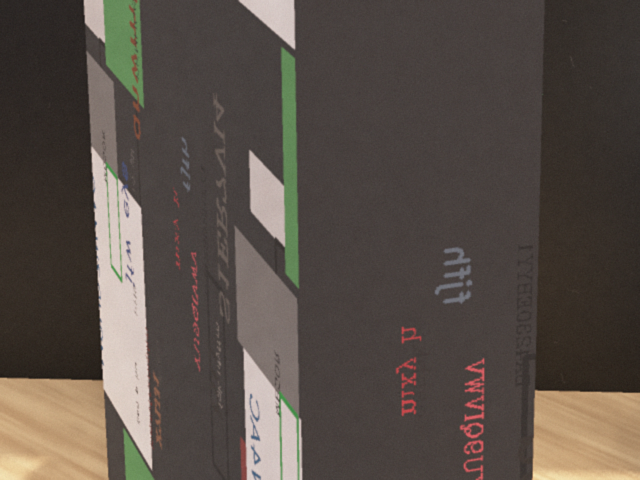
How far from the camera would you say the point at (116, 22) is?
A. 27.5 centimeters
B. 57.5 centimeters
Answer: B
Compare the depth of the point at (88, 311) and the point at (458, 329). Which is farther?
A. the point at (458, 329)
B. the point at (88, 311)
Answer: B
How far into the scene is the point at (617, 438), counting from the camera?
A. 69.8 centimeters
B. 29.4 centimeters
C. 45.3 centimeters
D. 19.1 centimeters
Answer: A
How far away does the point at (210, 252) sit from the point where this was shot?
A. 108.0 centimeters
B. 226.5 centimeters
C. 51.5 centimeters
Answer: C
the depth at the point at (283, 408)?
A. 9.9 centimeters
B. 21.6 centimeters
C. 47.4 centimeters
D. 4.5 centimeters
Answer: C
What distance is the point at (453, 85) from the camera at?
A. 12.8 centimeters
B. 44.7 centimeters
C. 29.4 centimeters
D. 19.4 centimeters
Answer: B
